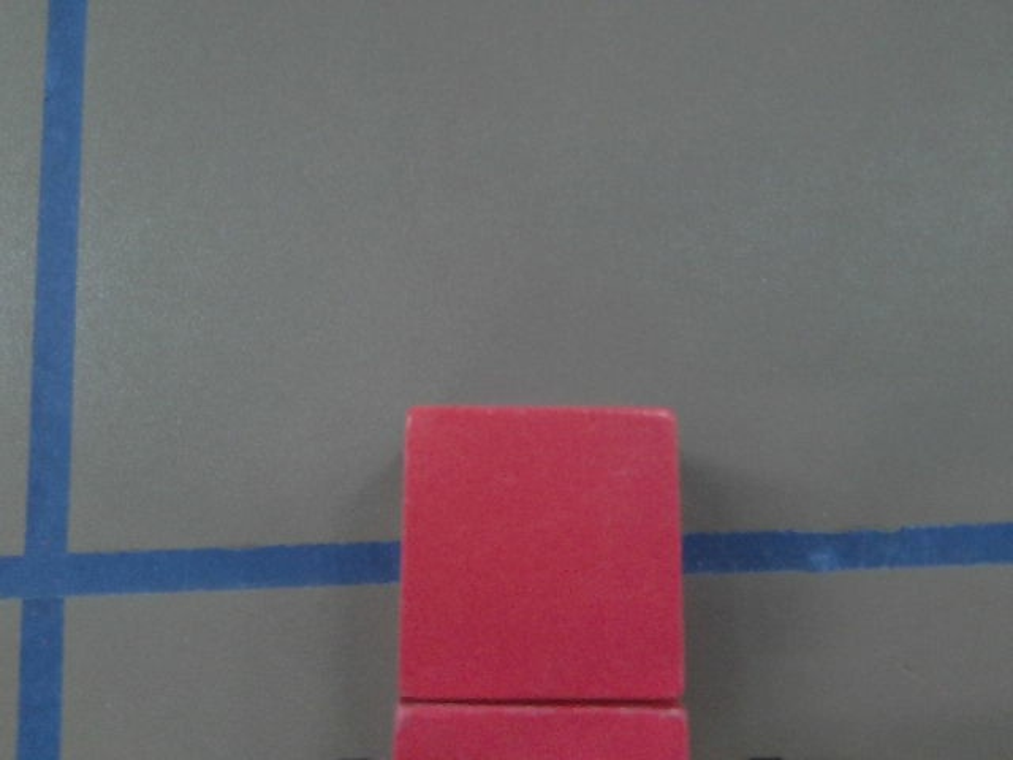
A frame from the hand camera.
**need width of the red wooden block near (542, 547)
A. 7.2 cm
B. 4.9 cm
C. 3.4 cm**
B

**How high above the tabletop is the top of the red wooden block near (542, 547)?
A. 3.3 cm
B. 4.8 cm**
B

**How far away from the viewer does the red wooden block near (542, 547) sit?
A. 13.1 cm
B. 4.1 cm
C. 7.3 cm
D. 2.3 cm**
A

